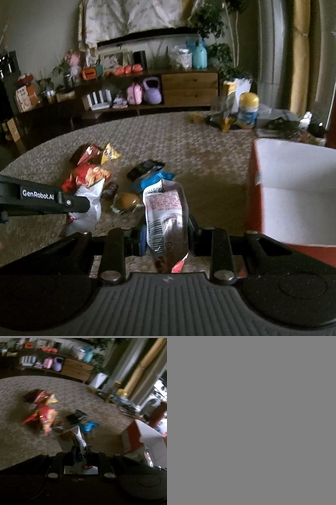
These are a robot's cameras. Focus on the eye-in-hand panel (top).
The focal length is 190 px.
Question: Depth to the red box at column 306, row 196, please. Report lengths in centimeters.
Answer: Approx. 32.2 cm

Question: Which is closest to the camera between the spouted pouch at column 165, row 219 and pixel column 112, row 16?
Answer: The spouted pouch at column 165, row 219

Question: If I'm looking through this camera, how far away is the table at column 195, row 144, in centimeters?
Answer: Approx. 52.1 cm

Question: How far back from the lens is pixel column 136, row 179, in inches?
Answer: Approx. 14.6 in

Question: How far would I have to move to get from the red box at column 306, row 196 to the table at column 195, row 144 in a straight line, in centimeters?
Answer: Approx. 31.4 cm

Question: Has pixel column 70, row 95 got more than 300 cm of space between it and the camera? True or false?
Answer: False

